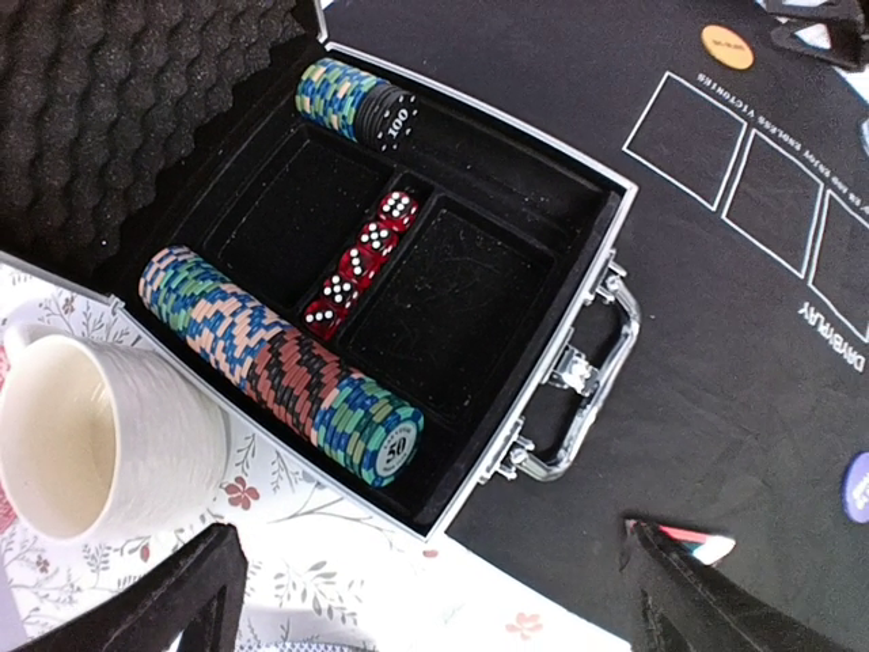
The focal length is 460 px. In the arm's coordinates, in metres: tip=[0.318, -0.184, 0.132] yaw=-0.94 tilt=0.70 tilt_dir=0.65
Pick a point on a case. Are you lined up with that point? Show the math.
Case: at (463, 326)
Going straight down, the gripper lands at: (437, 501)
Error right in the image ≈ 0.012 m
Error up in the image ≈ 0.083 m
Image right, in the arm's axes = (cos(yaw), sin(yaw)) = (cos(-0.94), sin(-0.94)) = (0.590, -0.808)
Image up, in the arm's axes = (-sin(yaw), cos(yaw)) = (0.808, 0.590)
Move = error right × image right + error up × image up = 0.012 × (0.590, -0.808) + 0.083 × (0.808, 0.590) = (0.074, 0.039) m
Goal = tip + move = (0.318, -0.184) + (0.074, 0.039) = (0.392, -0.145) m
Distance to move = √(0.074² + 0.039²) = 0.084 m
Lined up (within 0.02 m)? 0.084 ≥ 0.02, so no
